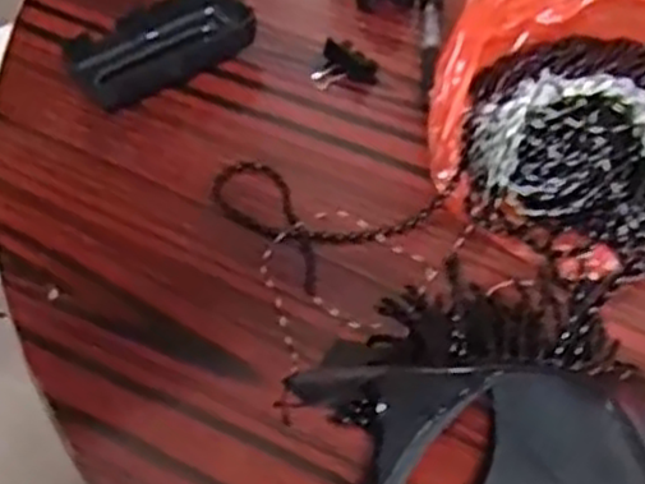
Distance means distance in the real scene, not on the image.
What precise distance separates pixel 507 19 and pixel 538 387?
21.5 centimetres

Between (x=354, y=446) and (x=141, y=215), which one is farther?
(x=141, y=215)

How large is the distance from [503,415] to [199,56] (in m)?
0.304

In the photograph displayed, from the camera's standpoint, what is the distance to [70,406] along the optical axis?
39.0cm

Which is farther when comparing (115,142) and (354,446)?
(115,142)

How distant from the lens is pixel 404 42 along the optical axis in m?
0.597

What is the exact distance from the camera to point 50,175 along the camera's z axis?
1.616 ft

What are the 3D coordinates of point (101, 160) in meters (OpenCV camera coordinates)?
(-0.119, -0.041, 0.503)

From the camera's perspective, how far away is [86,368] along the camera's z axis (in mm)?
405

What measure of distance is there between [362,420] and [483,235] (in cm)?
12.1

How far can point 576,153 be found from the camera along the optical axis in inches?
17.45

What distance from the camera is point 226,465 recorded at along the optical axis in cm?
37.9

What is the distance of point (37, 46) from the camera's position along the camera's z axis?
54.2cm

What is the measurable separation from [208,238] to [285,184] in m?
0.057

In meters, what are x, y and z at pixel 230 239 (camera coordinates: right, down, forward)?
(-0.046, 0.001, 0.461)

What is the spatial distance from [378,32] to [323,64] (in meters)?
0.061

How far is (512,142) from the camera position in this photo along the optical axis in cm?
43.0

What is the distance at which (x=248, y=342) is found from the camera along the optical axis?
40.9 centimetres

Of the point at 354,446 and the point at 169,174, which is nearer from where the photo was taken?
the point at 354,446

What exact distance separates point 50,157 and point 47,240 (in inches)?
2.36

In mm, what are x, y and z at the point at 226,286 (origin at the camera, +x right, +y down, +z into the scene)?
(-46, 24, 437)
